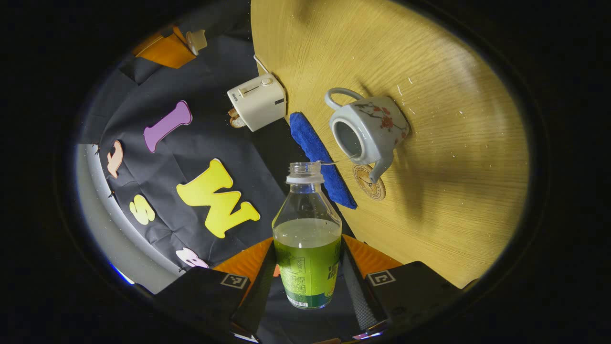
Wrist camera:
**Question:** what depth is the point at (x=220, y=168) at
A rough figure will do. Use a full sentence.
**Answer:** The camera is separated from the point at (x=220, y=168) by 51 centimetres.

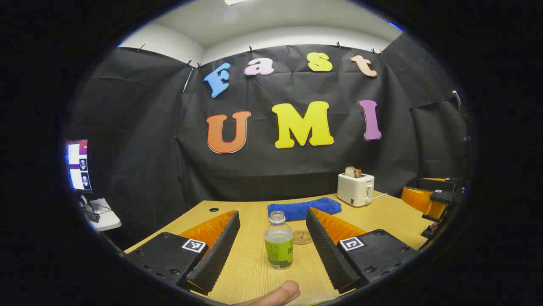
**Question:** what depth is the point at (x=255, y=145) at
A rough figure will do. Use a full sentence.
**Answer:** The camera is separated from the point at (x=255, y=145) by 72 centimetres.

